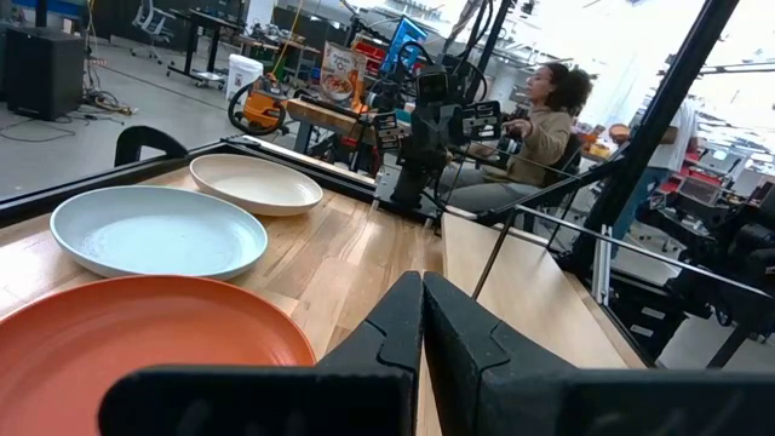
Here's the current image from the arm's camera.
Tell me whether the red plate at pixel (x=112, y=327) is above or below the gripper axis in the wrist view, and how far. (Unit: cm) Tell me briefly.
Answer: I'd say 11.8 centimetres down.
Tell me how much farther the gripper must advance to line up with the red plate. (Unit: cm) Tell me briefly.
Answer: About 14.7 centimetres along the axis.
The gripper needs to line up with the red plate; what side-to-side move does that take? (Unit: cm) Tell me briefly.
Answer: 21.8 centimetres to the left or so.
